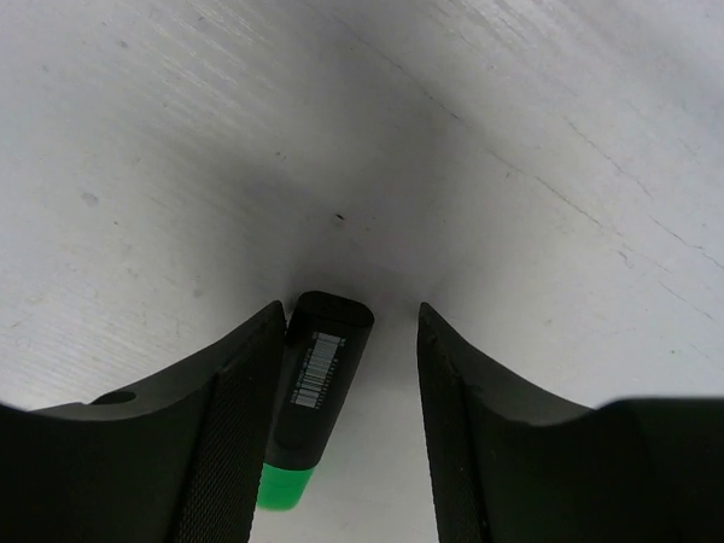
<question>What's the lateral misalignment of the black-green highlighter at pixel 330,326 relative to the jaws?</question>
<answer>0.005 meters to the left</answer>
